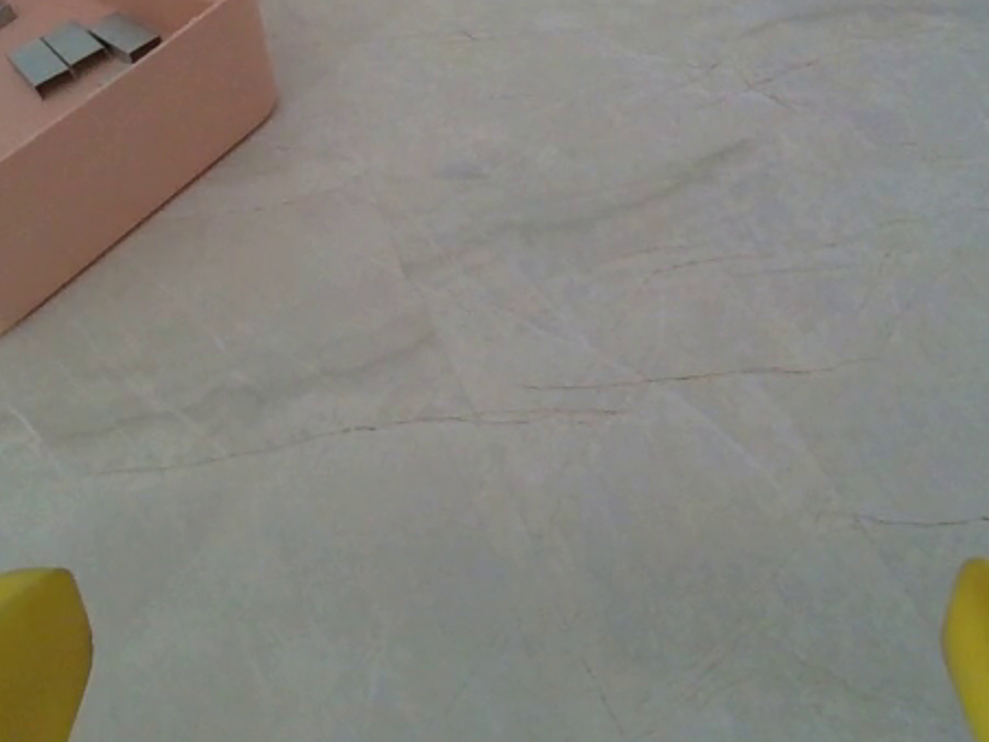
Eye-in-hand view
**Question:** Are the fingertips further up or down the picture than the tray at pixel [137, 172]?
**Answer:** In the picture, the fingertips appear further down.

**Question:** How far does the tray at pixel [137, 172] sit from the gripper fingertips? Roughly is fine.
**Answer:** The tray is 171 millimeters away.

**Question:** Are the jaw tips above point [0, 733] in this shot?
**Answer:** Yes.

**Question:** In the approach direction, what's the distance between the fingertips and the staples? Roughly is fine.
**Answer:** 213 millimeters or so.

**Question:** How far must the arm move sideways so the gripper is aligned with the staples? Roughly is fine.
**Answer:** Approximately 149 millimeters left.

